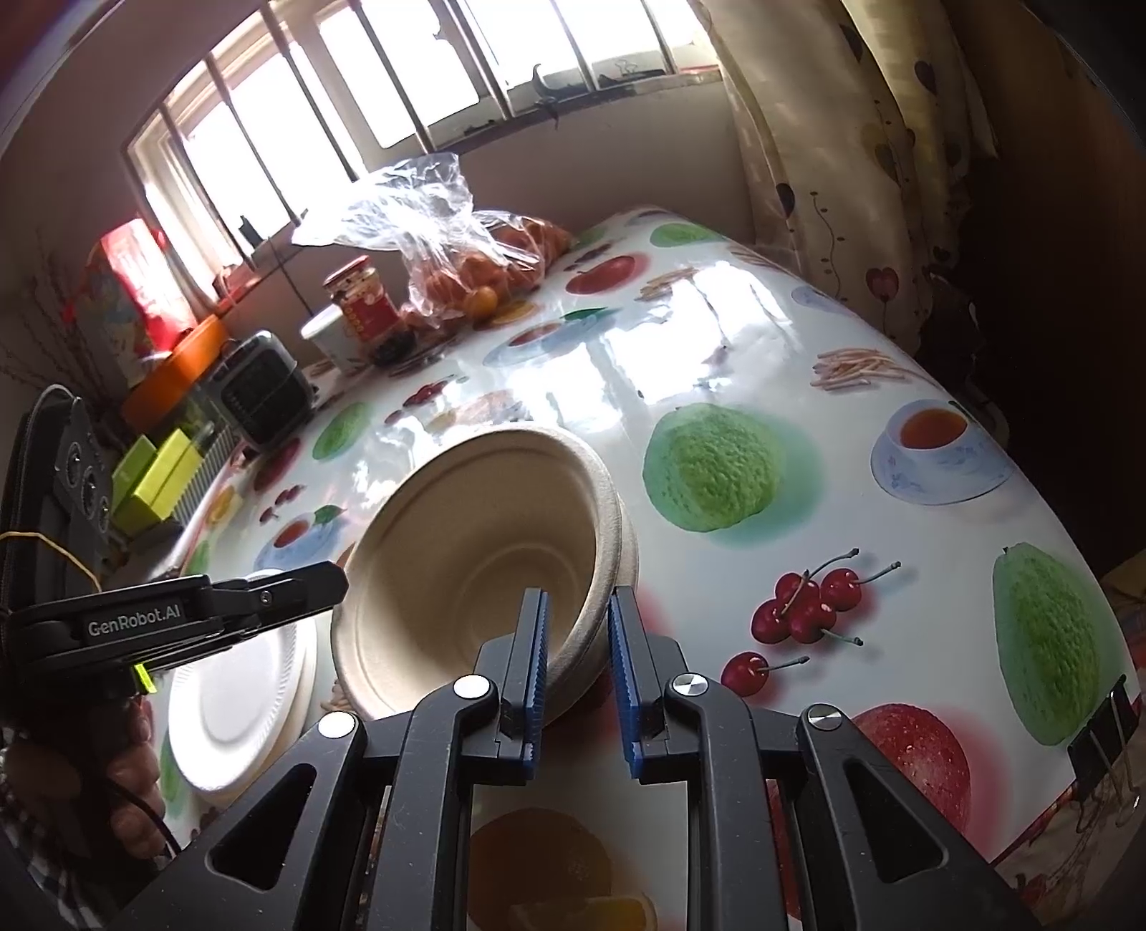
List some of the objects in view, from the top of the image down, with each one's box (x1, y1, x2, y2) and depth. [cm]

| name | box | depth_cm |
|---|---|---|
| clear plastic bag | [292, 153, 570, 323] | 45.1 |
| glass jar | [324, 256, 415, 365] | 42.4 |
| orange fruit | [463, 286, 500, 321] | 45.6 |
| white cup | [300, 304, 370, 375] | 47.9 |

